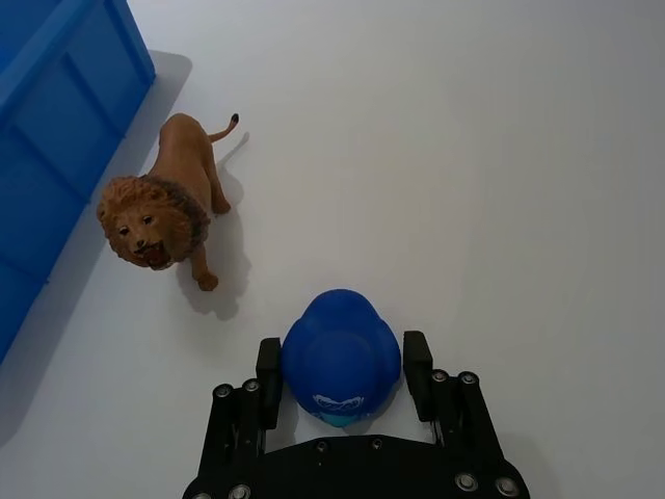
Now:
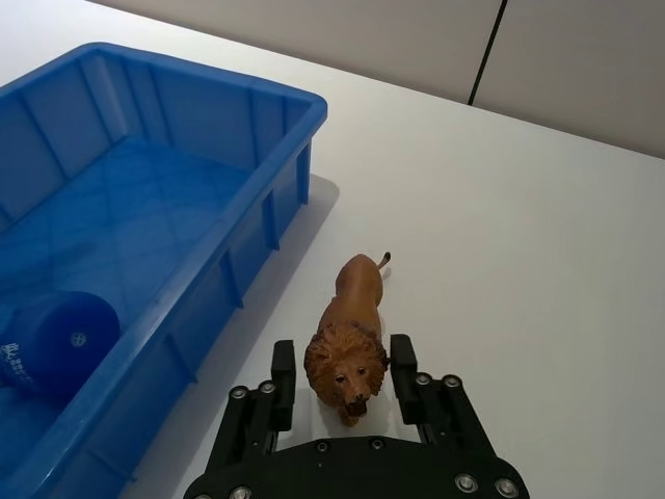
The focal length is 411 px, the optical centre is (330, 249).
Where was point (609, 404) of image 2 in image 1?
[474, 219]
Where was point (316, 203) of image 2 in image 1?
[165, 82]
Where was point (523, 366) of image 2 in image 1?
[388, 200]
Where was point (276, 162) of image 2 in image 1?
[61, 27]
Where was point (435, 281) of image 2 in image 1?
[298, 136]
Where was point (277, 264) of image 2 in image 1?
[127, 154]
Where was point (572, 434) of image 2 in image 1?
[435, 253]
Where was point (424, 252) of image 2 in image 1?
[286, 109]
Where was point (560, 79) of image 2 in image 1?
out of view
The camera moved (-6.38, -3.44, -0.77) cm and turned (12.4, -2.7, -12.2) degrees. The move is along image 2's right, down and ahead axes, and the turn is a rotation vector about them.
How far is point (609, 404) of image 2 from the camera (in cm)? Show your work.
Same point in image 1: (474, 219)
Lens distortion: small
With the camera's turn undone = (474, 219) rotated by (-12.4, 2.7, 12.2) degrees = (492, 343)
Disparity in x = 492 - 609 = -117 px
Pixels from centre = 492 - 330 = 162 px
Depth = (focal length * move right - pixels from centre * move ahead) / disparity = (411 * (-6.38) - 162 * (-0.77)) / (-117) = (-2622.18 - (-124.74)) / (-117) = -2497.44 / (-117) = 21.3 cm
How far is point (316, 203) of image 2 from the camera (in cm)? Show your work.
Same point in image 1: (165, 82)
Lens distortion: small
With the camera's turn undone = (165, 82) rotated by (-12.4, 2.7, 12.2) degrees = (224, 154)
Disparity in x = 224 - 316 = -92 px
Pixels from centre = 224 - 330 = -106 px
Depth = (focal length * move right - pixels from centre * move ahead) / disparity = (411 * (-6.38) - (-106) * (-0.77)) / (-92) = (-2622.18 - 81.62) / (-92) = -2703.8 / (-92) = 29.4 cm
